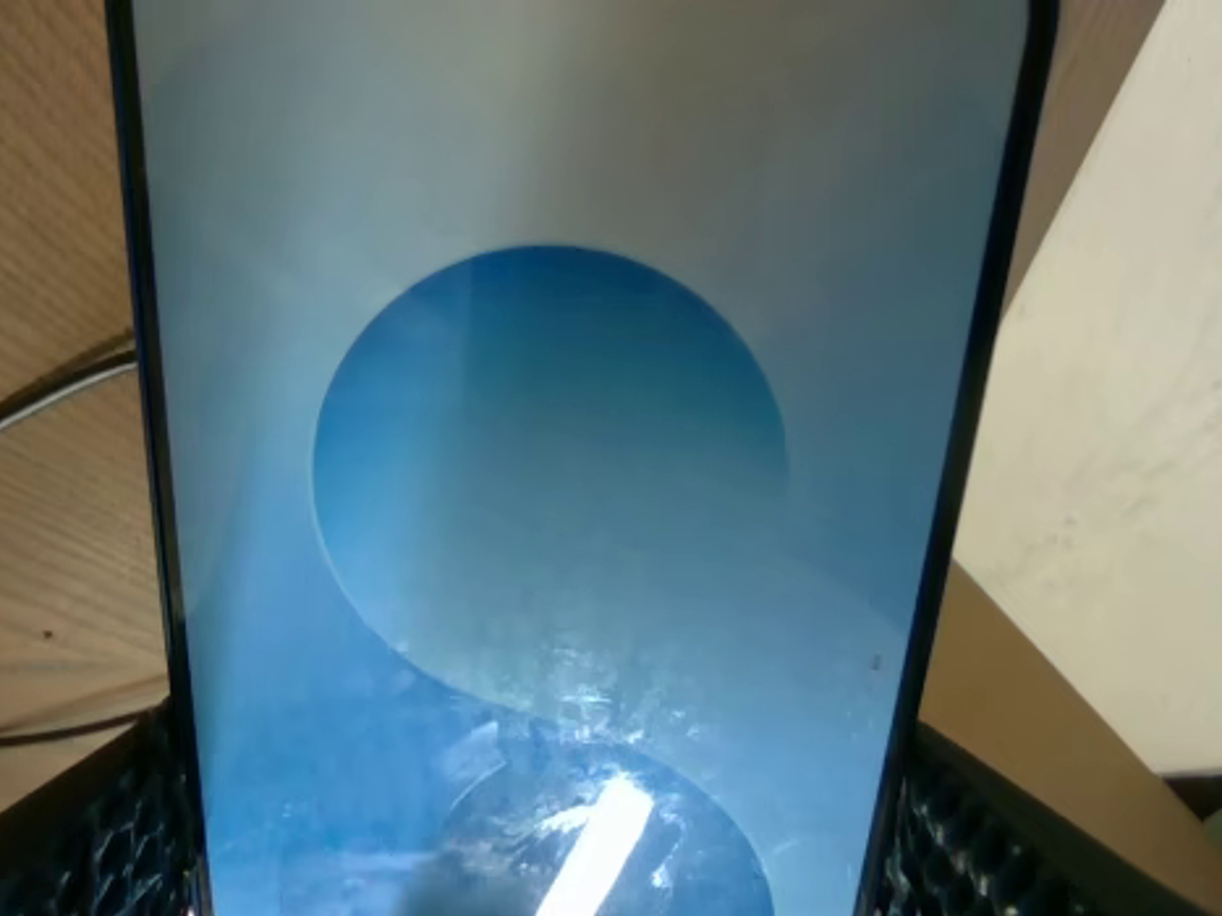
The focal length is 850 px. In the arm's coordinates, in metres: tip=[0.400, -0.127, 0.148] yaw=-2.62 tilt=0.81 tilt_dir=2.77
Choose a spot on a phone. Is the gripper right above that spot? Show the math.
Phone: at (571, 247)
Going straight down, the gripper lands at: (532, 772)
Error right in the image: about 0.022 m
Error up in the image: about 0.046 m
Image right, in the arm's axes = (cos(yaw), sin(yaw)) = (cos(-2.62), sin(-2.62)) = (-0.867, -0.498)
Image up, in the arm's axes = (-sin(yaw), cos(yaw)) = (0.498, -0.867)
Move = error right * image right + error up * image up = 0.022 * (-0.867, -0.498) + 0.046 * (0.498, -0.867) = (0.004, -0.051) m
Target = tip + move = (0.400, -0.127) + (0.004, -0.051) = (0.404, -0.178) m
Distance to move = sqrt(0.004^2 + (-0.051)^2) = 0.051 m
Lined up (within 0.02 m)? 0.051 >= 0.02, so no
